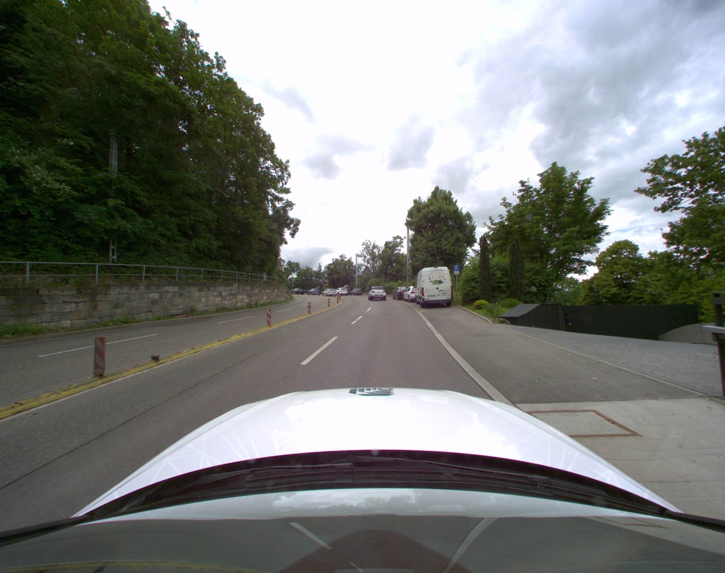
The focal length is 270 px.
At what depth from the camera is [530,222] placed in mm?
17630

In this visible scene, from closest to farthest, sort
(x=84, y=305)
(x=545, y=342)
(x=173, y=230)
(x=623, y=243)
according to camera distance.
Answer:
(x=545, y=342)
(x=84, y=305)
(x=173, y=230)
(x=623, y=243)

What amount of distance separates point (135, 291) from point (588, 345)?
662 inches

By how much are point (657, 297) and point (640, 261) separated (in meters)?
5.73

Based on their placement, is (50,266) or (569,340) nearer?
(569,340)

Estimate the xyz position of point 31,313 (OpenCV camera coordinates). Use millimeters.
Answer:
(-10860, 923, 8763)

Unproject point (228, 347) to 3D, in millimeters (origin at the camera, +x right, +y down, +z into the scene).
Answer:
(-3587, 1584, 6993)

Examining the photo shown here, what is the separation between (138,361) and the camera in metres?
5.63

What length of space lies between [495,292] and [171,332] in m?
15.2

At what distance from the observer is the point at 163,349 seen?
682 centimetres

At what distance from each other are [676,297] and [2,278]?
102ft

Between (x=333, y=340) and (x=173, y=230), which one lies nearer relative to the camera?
(x=333, y=340)

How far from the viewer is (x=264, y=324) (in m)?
11.4

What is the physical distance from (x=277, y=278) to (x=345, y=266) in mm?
28957

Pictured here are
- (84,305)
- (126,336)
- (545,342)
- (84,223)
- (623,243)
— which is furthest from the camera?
(623,243)

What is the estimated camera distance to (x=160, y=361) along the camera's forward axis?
550 cm

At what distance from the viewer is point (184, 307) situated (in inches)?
588

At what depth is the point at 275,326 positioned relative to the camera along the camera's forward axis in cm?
1082

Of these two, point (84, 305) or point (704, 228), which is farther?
point (704, 228)

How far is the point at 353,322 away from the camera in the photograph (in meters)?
11.7

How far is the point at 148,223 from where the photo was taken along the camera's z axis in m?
13.9

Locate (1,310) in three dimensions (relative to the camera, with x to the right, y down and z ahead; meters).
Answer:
(-10.95, 0.75, 8.10)

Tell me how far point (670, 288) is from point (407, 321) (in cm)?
2229
